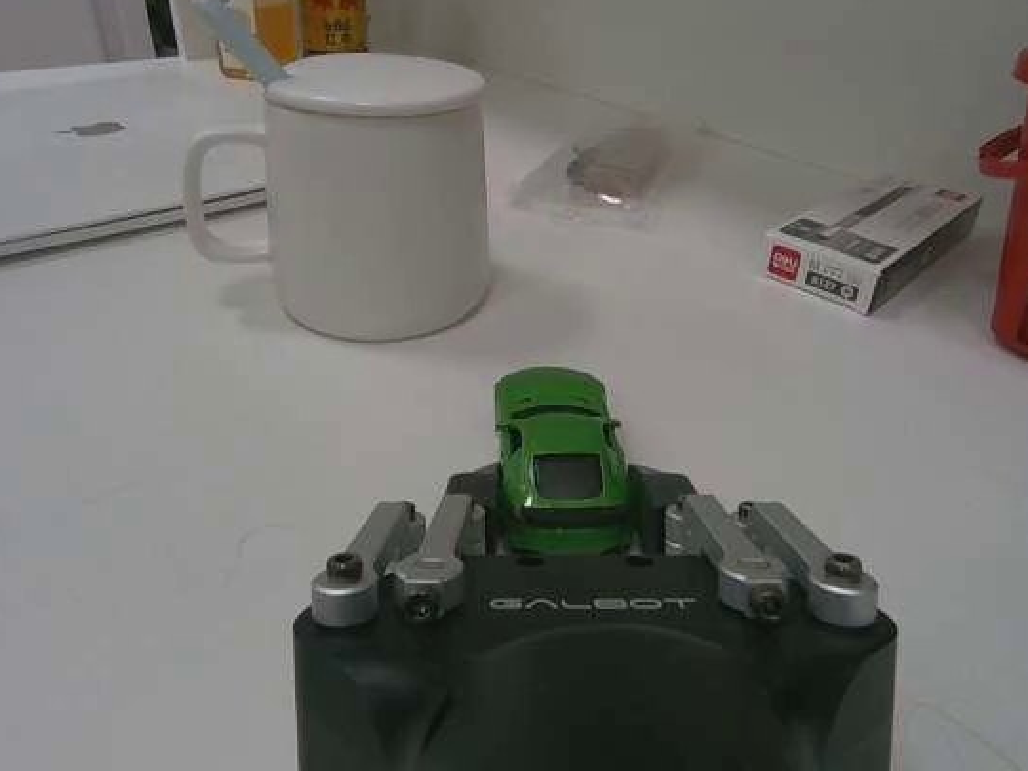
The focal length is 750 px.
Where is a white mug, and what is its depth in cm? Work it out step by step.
Pixel: (377, 200)
Edges: (188, 207), (486, 192)
Apparent size = √((486 − 188)² + (207 − 192)²) = 298 px
Actual size ≈ 11.7 cm
Distance = focal length × actual size ÷ apparent size = 750 × 11.7 ÷ 298 = 29.4 cm
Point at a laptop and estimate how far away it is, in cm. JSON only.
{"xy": [63, 164], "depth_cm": 43.5}
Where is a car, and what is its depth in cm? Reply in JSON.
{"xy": [558, 457], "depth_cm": 20.1}
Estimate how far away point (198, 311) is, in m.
0.32
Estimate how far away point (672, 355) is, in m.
0.30
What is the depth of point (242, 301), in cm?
32.3
